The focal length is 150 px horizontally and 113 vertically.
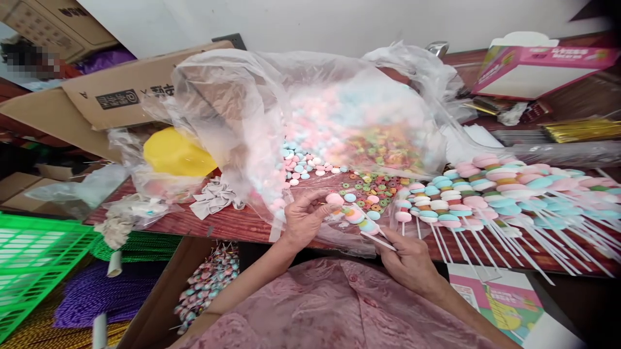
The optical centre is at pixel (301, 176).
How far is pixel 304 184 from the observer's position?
1.384ft

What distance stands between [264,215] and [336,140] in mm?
319

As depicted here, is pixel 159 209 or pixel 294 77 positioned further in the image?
pixel 159 209

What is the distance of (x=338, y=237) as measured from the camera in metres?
0.30

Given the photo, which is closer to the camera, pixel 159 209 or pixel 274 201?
pixel 274 201

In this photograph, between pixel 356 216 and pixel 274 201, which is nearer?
pixel 356 216

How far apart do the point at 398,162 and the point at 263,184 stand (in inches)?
12.76

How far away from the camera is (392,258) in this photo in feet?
0.71

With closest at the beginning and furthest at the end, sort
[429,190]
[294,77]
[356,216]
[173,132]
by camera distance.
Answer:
1. [356,216]
2. [429,190]
3. [294,77]
4. [173,132]

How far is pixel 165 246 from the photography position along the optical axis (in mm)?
774

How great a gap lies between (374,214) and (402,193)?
0.09 m

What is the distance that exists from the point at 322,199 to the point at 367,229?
9.6cm

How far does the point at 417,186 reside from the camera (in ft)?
1.09

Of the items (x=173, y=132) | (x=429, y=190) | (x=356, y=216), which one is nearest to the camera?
(x=356, y=216)

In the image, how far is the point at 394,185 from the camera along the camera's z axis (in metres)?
0.35

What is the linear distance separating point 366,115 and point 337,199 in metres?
0.35

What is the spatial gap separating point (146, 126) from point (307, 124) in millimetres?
566

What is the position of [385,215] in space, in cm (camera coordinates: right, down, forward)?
(18.3, 11.3, 33.2)

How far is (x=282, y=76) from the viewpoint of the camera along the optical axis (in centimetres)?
35.4

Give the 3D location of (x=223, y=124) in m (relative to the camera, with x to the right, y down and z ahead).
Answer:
(-0.149, -0.132, 0.293)

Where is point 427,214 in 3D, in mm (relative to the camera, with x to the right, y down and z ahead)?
(245, 97, 295)

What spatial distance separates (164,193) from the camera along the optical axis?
412 millimetres

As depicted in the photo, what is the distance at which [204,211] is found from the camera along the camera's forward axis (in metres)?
0.41
